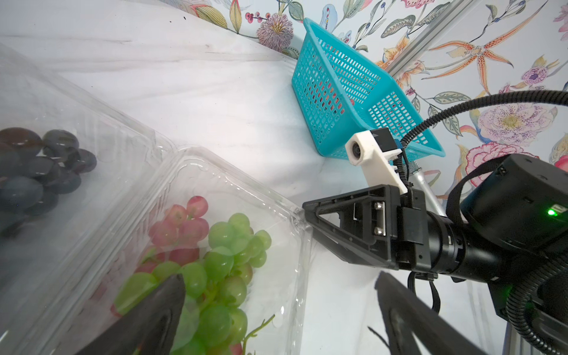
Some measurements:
offset from gripper axis to the teal basket at (326, 77):
7 centimeters right, 7 centimeters up
gripper line to the container at (275, 301), vertical (wrist cam):
11 centimeters down
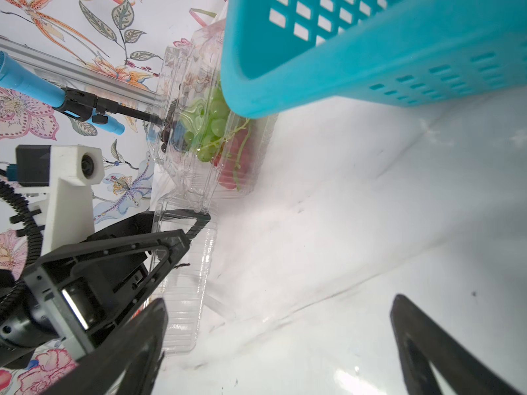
offset from gripper axis to the teal basket at (312, 52):
1 centimeter right, 9 centimeters up
